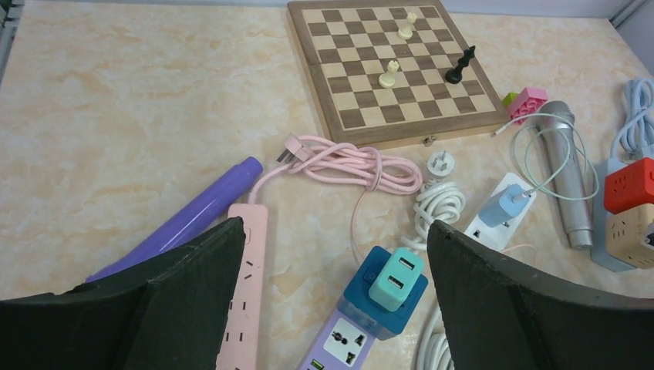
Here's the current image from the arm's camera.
From the viewpoint of someone standing in front of the camera but facing toward the lens, on which side, left or right, does the plug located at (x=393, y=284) sit relative to the pink power strip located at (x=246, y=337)? left
After a horizontal flip of this photo, the plug would be on which side of the gripper: right or left? left
If the purple cylinder located at (x=191, y=220) were pushed to the right in the image, would it end up nearer the photo's centre? yes
